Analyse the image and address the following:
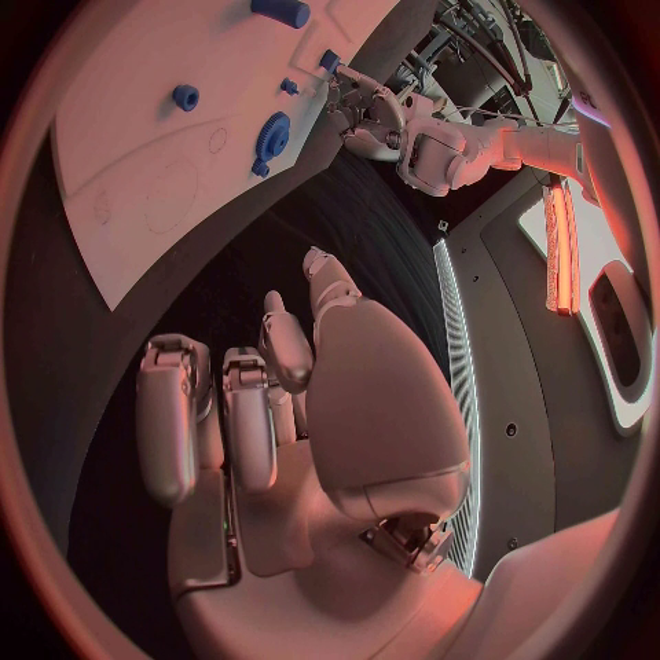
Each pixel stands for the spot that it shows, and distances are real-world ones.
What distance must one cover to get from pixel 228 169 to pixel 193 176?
0.060 m

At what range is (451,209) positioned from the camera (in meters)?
2.064

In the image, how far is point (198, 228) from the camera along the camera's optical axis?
8.49 inches

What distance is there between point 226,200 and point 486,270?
235.4 cm

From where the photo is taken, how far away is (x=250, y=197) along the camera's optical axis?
308 millimetres

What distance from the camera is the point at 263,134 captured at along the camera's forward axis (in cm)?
17.9

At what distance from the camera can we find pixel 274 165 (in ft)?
0.919

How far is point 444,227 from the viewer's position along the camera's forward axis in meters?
2.198

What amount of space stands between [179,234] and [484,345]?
1970 millimetres

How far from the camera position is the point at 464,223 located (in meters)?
2.066

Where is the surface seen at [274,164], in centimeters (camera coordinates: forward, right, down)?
(27.6, -9.0, -23.9)

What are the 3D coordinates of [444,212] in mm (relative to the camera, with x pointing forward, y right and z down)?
(2104, 1707, -1336)

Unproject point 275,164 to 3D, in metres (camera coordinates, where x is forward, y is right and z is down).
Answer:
(0.281, -0.089, -0.243)

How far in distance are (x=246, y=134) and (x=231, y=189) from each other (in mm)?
69

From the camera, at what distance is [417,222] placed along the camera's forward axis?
7.367 feet

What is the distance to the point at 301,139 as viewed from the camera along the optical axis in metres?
0.294
